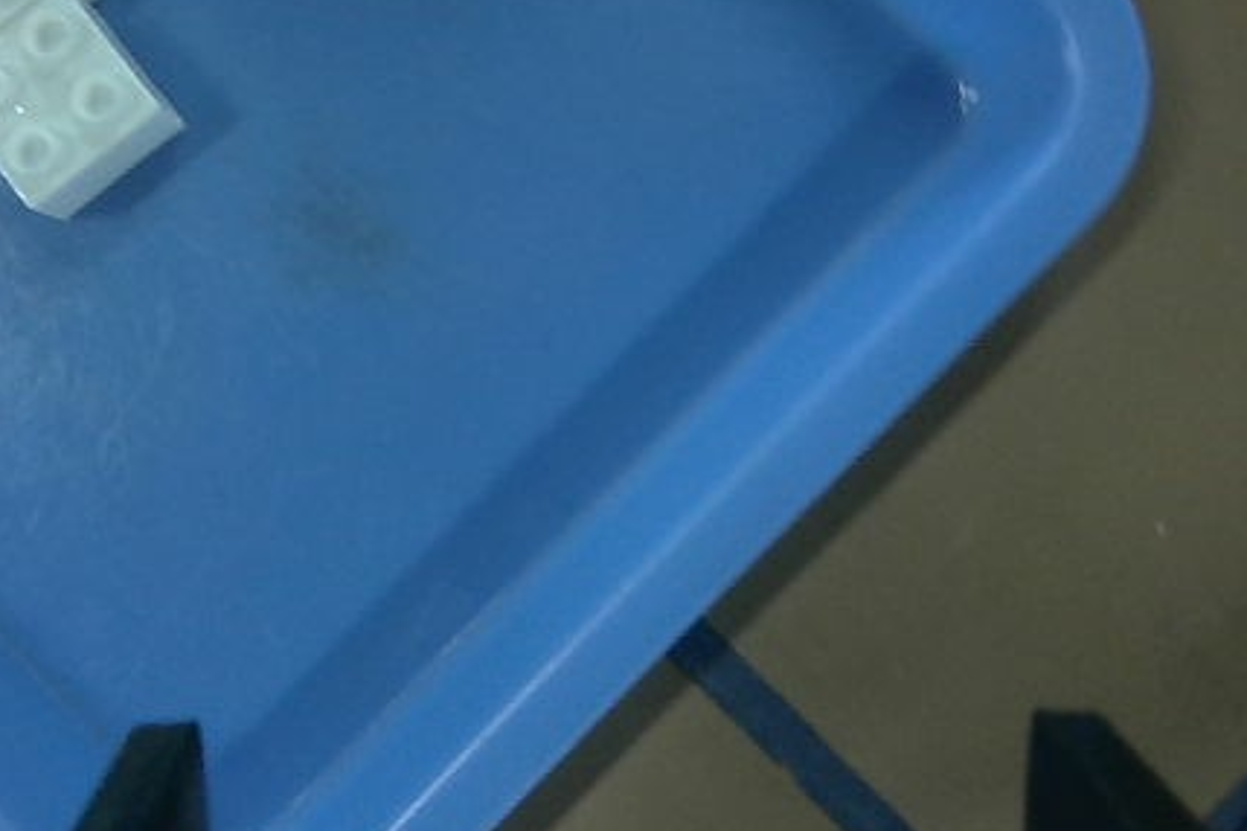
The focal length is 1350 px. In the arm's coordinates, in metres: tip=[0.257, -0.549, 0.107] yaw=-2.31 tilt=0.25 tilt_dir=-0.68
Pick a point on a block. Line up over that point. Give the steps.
Block: pixel (59, 108)
Spot straight below the gripper: (586, 648)
Offset right in the picture ≈ -0.098 m
Offset up in the picture ≈ 0.103 m
Picture right, in the arm's axes = (cos(yaw), sin(yaw)) = (cos(-2.31), sin(-2.31)) = (-0.674, -0.739)
Picture up, in the arm's axes = (-sin(yaw), cos(yaw)) = (0.739, -0.674)
Move = offset right * picture right + offset up * picture up = -0.098 * (-0.674, -0.739) + 0.103 * (0.739, -0.674) = (0.142, 0.003) m
New position = tip + move = (0.257, -0.549) + (0.142, 0.003) = (0.399, -0.546) m
Length of the move = sqrt(0.142^2 + 0.003^2) = 0.142 m
Lined up before the move (within 0.02 m)? 0.142 >= 0.02, so no
